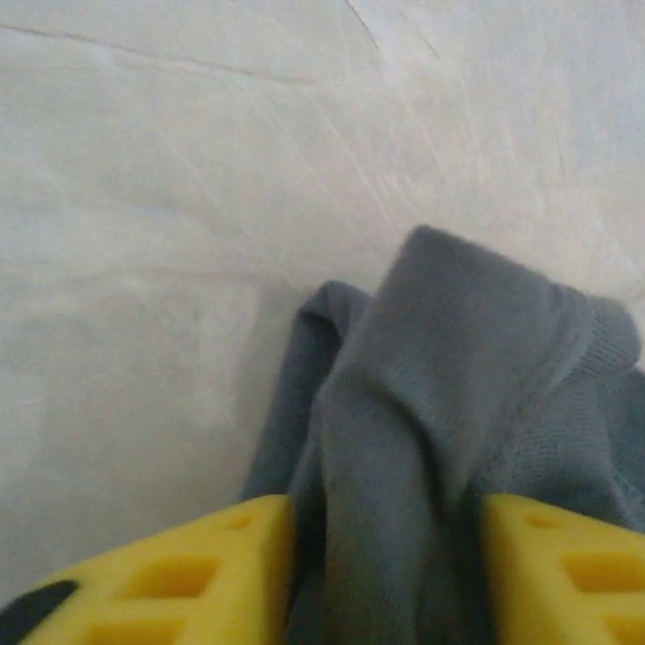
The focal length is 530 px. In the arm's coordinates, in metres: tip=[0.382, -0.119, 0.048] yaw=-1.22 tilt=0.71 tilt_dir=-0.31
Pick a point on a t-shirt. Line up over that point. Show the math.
T-shirt: at (430, 405)
Where the gripper would land: (387, 523)
Error right in the image ≈ 0.003 m
Error up in the image ≈ 0.021 m
Image right, in the arm's axes = (cos(yaw), sin(yaw)) = (cos(-1.22), sin(-1.22)) = (0.344, -0.939)
Image up, in the arm's axes = (-sin(yaw), cos(yaw)) = (0.939, 0.344)
Move = error right * image right + error up * image up = 0.003 * (0.344, -0.939) + 0.021 * (0.939, 0.344) = (0.021, 0.004) m
New position = tip + move = (0.382, -0.119) + (0.021, 0.004) = (0.403, -0.115) m
Length of the move = sqrt(0.021^2 + 0.004^2) = 0.021 m
Already lined up (within 0.02 m)? 0.021 >= 0.02, so no
